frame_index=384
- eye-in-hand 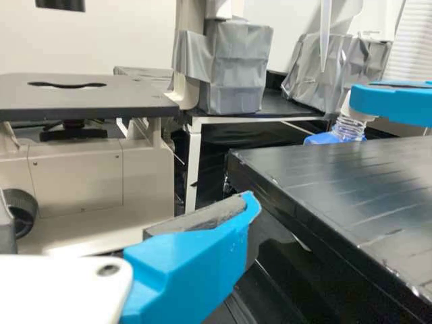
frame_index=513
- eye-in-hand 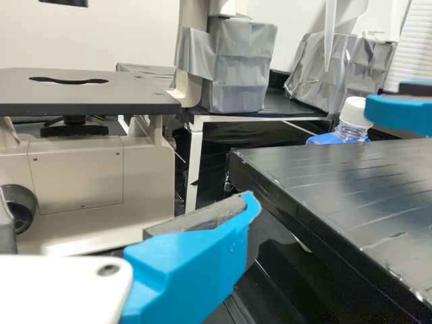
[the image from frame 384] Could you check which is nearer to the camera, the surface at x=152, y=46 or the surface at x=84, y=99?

The surface at x=84, y=99.

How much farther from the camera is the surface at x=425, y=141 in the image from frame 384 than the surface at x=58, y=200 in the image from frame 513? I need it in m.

0.063 m.

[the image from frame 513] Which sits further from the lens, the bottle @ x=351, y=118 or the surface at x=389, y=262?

The bottle @ x=351, y=118.

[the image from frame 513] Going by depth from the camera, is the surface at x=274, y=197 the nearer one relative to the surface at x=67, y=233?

Yes.

